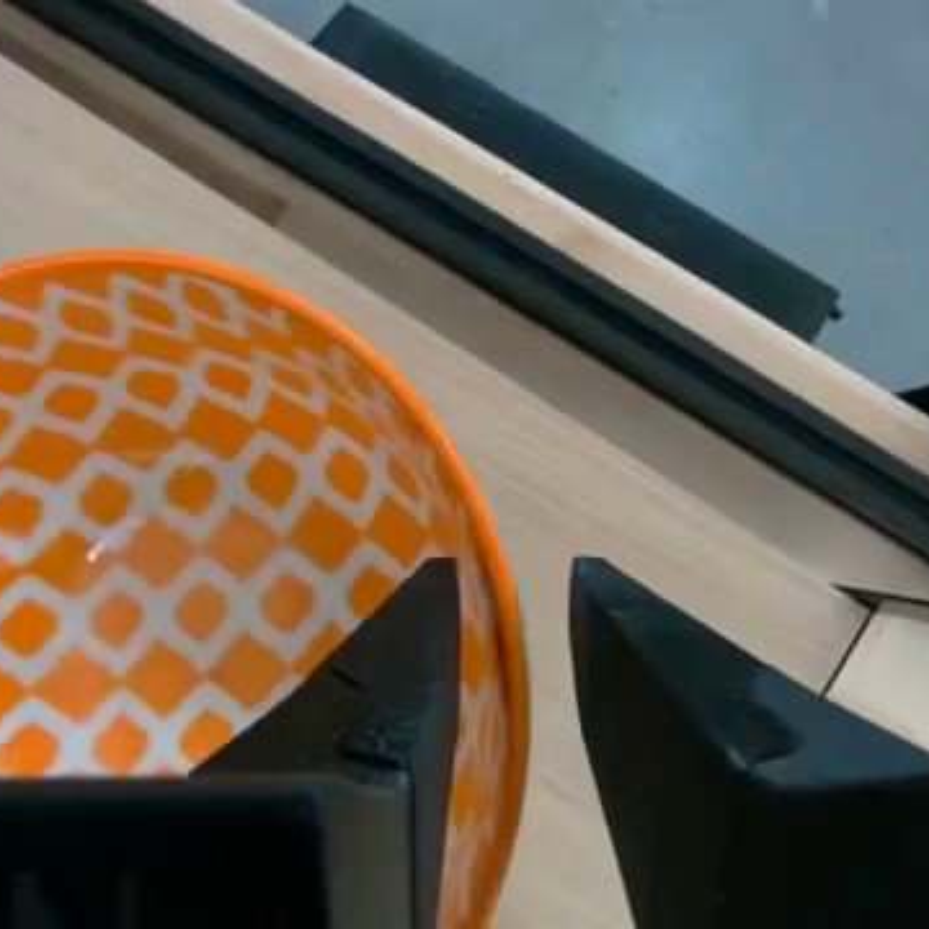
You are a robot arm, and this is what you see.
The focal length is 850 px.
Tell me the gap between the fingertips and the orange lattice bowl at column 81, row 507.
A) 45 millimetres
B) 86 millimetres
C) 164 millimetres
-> B
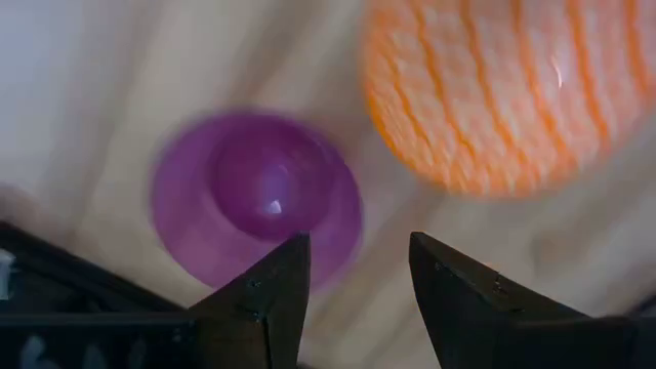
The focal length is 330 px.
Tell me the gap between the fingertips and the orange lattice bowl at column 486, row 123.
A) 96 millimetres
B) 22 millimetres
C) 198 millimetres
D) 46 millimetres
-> A
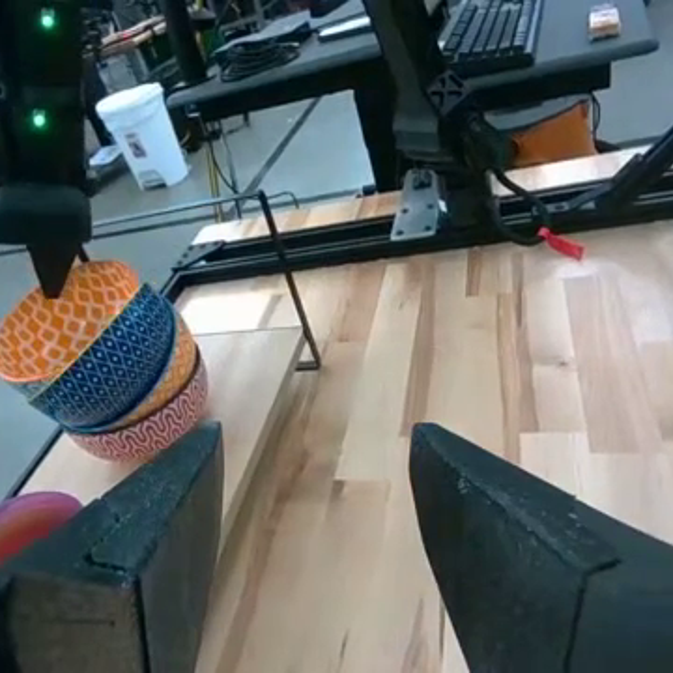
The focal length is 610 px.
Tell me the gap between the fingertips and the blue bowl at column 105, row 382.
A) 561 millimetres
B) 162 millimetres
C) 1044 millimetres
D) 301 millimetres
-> D
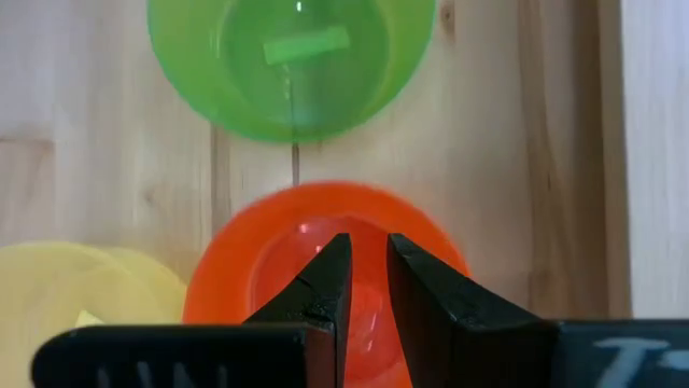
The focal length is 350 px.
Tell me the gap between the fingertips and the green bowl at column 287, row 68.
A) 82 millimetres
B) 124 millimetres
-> B
